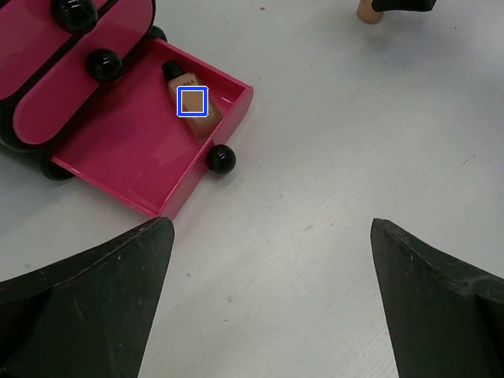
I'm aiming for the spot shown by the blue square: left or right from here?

I'm going with left.

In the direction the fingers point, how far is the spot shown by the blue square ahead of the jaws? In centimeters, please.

Estimated 22.3 cm.

